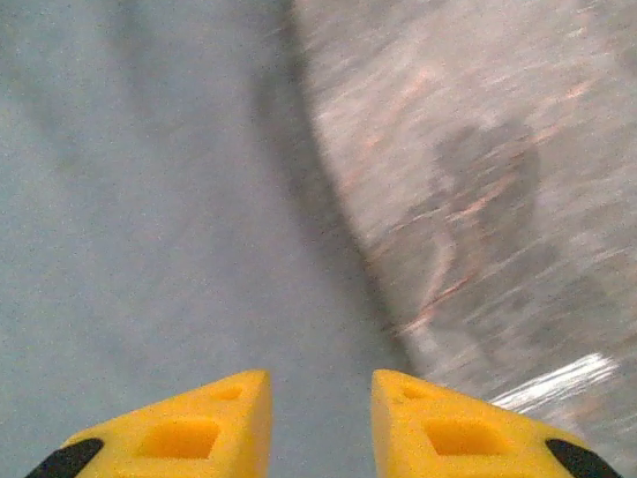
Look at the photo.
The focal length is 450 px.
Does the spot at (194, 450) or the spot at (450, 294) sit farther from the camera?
The spot at (450, 294) is more distant.
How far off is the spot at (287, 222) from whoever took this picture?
Looks like 6.3 inches.
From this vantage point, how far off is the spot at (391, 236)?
Roughly 5.8 inches.
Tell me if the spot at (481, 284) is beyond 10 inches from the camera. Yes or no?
no
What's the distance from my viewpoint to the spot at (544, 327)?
5.4 inches, roughly.
